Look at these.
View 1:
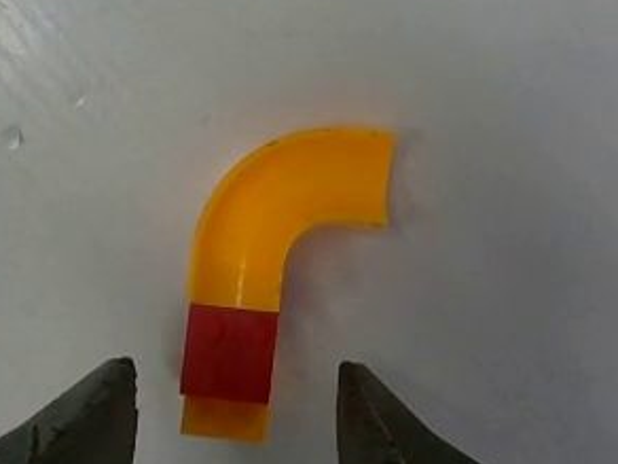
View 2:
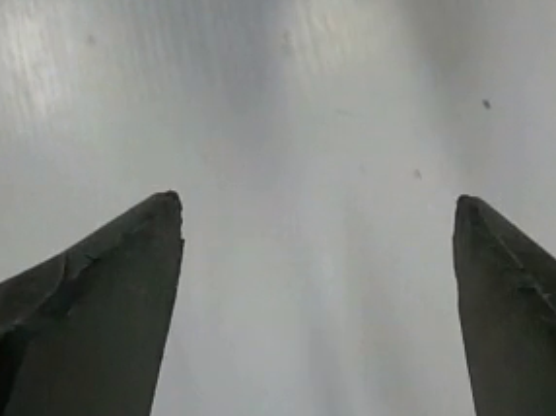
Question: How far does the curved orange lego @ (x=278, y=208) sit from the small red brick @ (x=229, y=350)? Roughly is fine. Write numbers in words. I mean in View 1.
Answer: One inch.

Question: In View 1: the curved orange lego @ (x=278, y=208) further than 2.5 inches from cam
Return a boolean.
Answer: True

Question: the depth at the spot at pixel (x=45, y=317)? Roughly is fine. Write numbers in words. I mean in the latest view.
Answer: Four inches.

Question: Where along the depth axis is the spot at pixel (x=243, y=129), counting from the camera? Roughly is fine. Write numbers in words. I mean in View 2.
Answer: Twelve inches.

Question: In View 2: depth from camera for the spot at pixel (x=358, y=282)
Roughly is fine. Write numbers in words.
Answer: Twelve inches.

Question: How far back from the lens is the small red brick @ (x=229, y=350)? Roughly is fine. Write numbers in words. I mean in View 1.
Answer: Six inches.

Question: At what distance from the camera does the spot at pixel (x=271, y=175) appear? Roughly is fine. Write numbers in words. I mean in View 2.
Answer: Twelve inches.

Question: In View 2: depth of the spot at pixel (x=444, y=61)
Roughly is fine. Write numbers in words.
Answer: Twelve inches.

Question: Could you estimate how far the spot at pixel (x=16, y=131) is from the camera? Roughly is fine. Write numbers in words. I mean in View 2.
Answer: Twelve inches.

